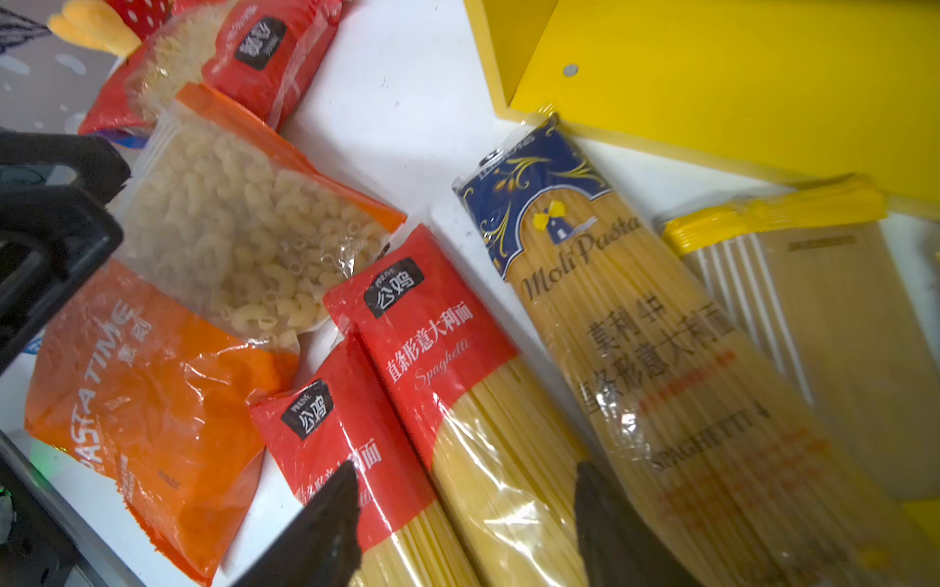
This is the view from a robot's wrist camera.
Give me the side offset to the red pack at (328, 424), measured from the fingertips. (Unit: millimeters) 75 millimeters to the left.
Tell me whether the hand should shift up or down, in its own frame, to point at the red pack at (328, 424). Down.
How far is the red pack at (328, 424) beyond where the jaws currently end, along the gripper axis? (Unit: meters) Around 0.069 meters.
